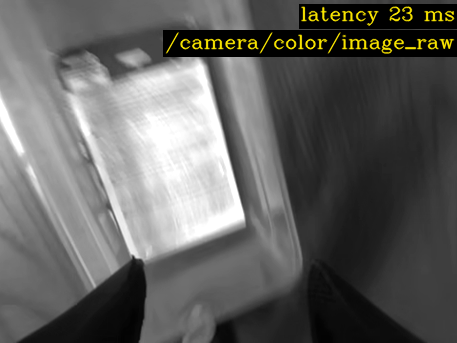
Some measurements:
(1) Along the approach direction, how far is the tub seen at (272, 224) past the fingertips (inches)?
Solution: 7.6
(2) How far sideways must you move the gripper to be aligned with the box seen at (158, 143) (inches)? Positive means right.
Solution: -2.1
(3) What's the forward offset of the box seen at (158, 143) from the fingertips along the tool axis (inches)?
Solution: 5.9
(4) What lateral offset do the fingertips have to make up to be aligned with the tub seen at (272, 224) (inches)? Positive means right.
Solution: 1.8
